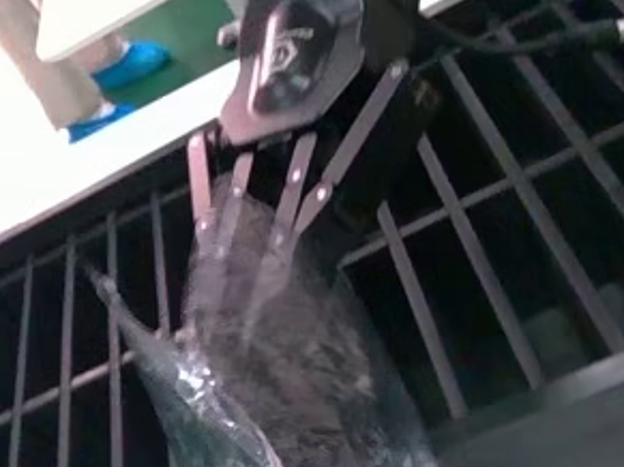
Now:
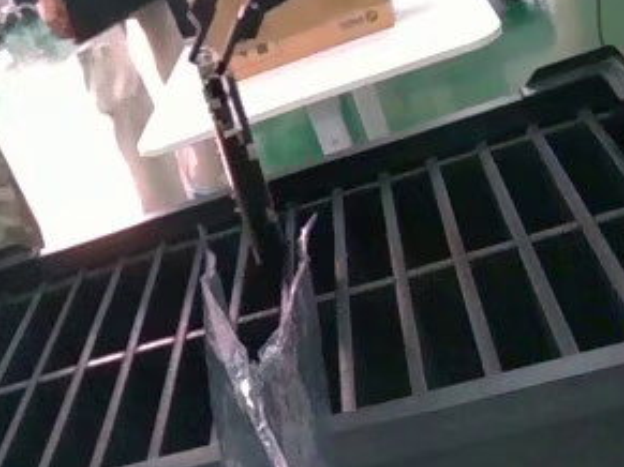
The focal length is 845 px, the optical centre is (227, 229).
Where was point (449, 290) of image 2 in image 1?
[447, 242]
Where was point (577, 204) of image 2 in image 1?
[570, 125]
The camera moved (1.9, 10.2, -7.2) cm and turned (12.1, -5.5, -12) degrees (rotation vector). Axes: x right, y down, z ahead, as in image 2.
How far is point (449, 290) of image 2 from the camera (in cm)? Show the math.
In image 1: (447, 242)
Lens distortion: small
With the camera's turn undone = (447, 242) rotated by (-12.1, 5.5, 12) degrees = (517, 484)
Shift in y = 484 - 290 = 194 px
Pixels from centre = 484 - 229 = 255 px
Depth = (focal length * move down - pixels from centre * move ahead) / shift = (845 * 10.2 - 255 * (-7.2)) / 194 = (8619 - (-1836)) / 194 = 10455 / 194 = 53.9 cm
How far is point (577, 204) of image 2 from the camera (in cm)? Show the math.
In image 1: (570, 125)
Lens distortion: small
With the camera's turn undone = (570, 125) rotated by (-12.1, 5.5, 12) degrees = (667, 389)
Shift in y = 389 - 204 = 185 px
Pixels from centre = 389 - 229 = 160 px
Depth = (focal length * move down - pixels from centre * move ahead) / shift = (845 * 10.2 - 160 * (-7.2)) / 185 = (8619 - (-1152)) / 185 = 9771 / 185 = 52.8 cm
